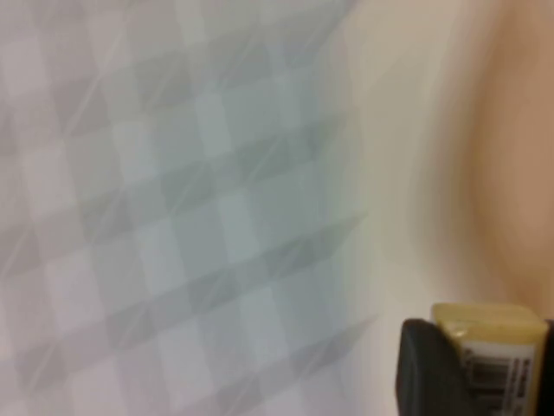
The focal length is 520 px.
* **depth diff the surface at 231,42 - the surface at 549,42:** 9.7 centimetres
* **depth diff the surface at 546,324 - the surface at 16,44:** -17.9 centimetres
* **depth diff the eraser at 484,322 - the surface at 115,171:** -17.7 centimetres
